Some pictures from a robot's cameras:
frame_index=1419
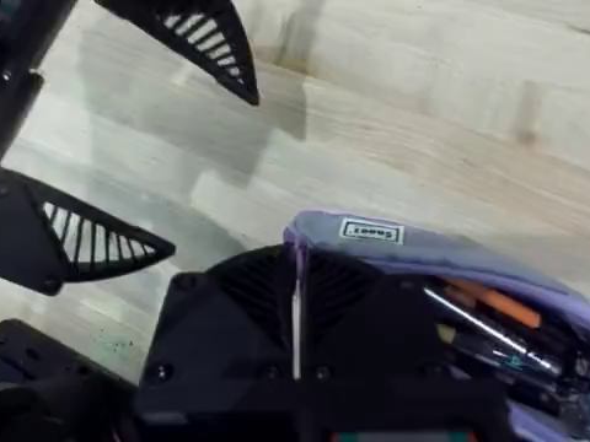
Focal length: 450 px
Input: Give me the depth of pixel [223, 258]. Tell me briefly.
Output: From the lens, pixel [223, 258] is about 36.4 centimetres away.
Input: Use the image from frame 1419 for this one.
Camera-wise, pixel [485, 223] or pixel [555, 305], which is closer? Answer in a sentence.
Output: Between pixel [485, 223] and pixel [555, 305], the one that comes first in depth is pixel [555, 305].
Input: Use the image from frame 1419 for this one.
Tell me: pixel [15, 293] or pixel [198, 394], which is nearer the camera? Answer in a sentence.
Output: Of pixel [15, 293] and pixel [198, 394], the shallower in depth is pixel [198, 394].
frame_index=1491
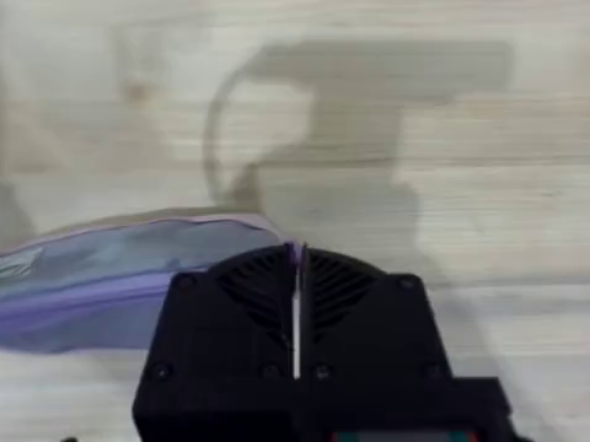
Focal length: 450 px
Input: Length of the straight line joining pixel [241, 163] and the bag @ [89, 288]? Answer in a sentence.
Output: The bag @ [89, 288] lies at a distance from pixel [241, 163] of about 12.7 centimetres.
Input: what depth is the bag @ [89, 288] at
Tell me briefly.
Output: The bag @ [89, 288] appears at a camera distance of 23.3 centimetres.
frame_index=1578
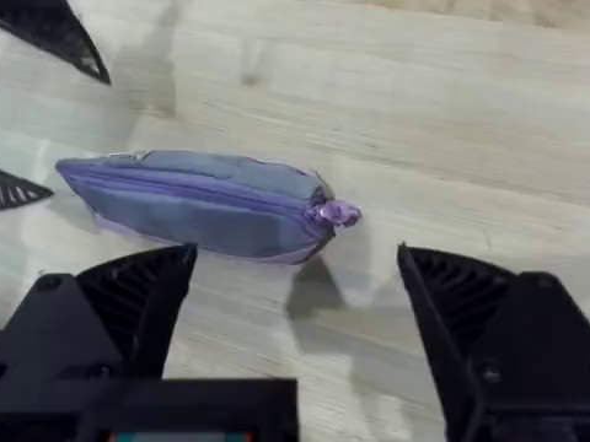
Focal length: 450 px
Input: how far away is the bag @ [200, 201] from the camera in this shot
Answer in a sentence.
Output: In this image, the depth of the bag @ [200, 201] is roughly 33.0 centimetres.
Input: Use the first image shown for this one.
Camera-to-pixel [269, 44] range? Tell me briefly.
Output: The distance between the lens and pixel [269, 44] is 36.8 centimetres.
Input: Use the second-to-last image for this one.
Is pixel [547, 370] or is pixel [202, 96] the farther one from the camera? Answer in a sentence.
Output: Of the two, pixel [547, 370] and pixel [202, 96], the farther is pixel [547, 370].
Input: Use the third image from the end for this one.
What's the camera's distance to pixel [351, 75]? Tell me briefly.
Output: Judging by eye, pixel [351, 75] is 35.2 centimetres from the camera.
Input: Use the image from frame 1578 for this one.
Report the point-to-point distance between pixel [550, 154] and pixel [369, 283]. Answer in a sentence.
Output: The real-world distance between pixel [550, 154] and pixel [369, 283] is approximately 17.7 centimetres.
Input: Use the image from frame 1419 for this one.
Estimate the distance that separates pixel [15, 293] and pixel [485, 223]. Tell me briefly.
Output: Pixel [15, 293] and pixel [485, 223] sit about 40.3 centimetres from each other.
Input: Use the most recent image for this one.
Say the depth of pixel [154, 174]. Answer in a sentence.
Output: Seen from the camera, pixel [154, 174] lies at a depth of 33.3 centimetres.
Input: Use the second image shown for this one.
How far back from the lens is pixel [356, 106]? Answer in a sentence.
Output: Seen from the camera, pixel [356, 106] lies at a depth of 30.1 centimetres.
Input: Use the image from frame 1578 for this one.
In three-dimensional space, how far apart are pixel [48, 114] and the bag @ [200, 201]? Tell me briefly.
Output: Between pixel [48, 114] and the bag @ [200, 201], the distance is 24.6 centimetres.
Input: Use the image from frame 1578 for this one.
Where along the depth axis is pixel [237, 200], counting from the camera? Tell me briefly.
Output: From the lens, pixel [237, 200] is about 32.5 centimetres away.
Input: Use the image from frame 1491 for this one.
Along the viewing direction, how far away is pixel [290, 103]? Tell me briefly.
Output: Measured from the camera, pixel [290, 103] is 29.9 centimetres away.
